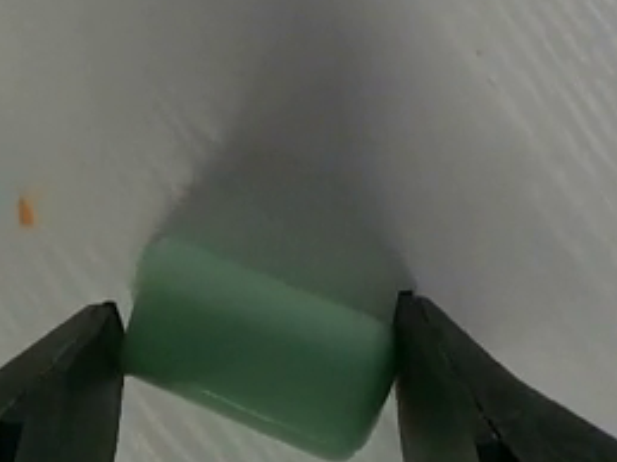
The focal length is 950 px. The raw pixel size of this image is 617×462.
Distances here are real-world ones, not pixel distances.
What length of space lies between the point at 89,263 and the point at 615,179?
85mm

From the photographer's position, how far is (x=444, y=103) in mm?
137

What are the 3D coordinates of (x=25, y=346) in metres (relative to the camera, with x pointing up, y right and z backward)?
(-0.020, -0.050, -0.167)

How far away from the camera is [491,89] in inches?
5.30

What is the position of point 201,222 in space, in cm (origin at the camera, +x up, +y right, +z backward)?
(0.1, -1.7, -15.1)

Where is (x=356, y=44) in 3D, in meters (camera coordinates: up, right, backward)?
(0.027, 0.007, -0.136)

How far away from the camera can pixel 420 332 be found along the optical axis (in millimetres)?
128

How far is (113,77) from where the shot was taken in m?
0.146

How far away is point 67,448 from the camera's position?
11.0cm

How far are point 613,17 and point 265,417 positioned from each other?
0.244 ft

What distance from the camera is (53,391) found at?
4.12 inches

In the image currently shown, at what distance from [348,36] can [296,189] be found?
0.025 meters

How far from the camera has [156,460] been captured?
169mm

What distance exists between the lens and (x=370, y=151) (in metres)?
0.142

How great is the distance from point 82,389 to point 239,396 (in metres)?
0.028

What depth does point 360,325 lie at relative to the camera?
139mm
